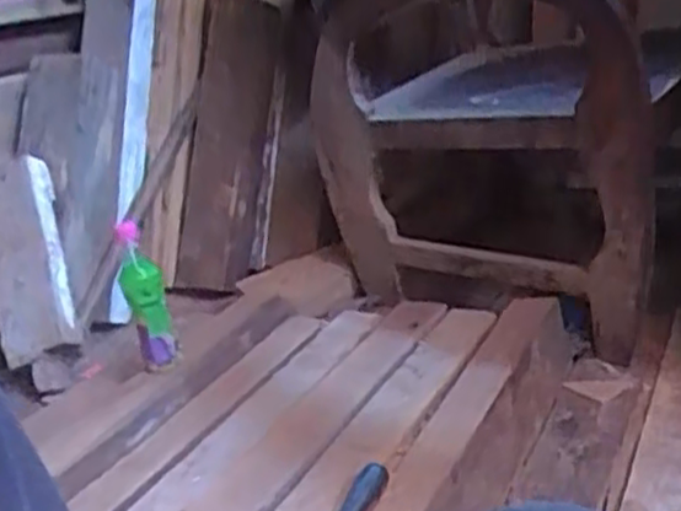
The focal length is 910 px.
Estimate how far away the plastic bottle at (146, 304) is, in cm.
124.0
